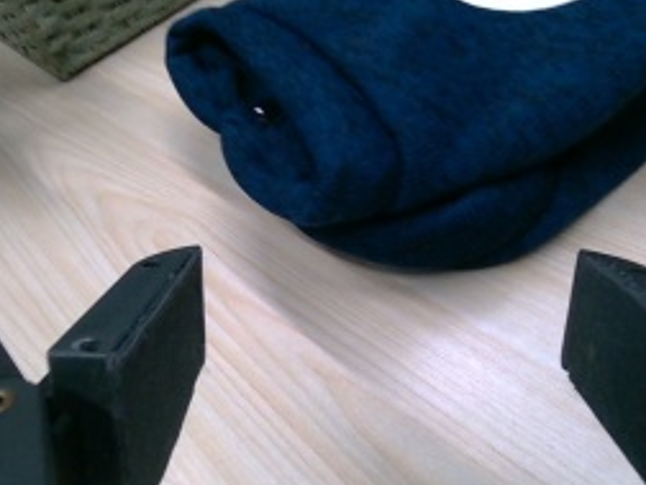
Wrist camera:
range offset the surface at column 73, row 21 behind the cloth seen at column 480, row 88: 18.4 cm
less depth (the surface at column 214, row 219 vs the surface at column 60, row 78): the surface at column 214, row 219
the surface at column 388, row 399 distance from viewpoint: 15.7 cm
